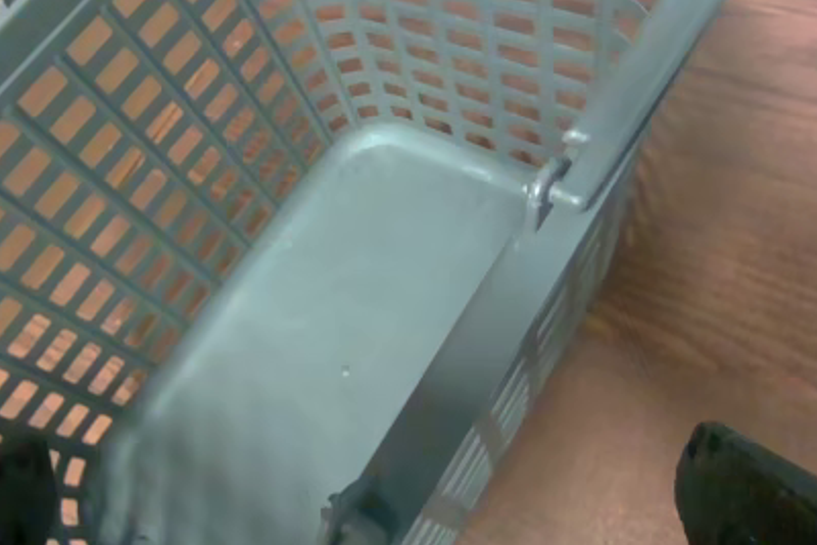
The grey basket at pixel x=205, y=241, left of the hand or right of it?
Confirmed: left.

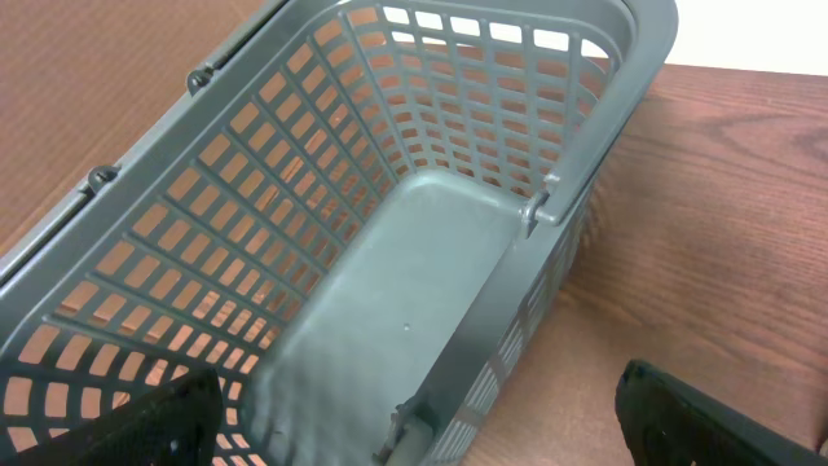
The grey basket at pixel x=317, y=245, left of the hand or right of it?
Confirmed: left.

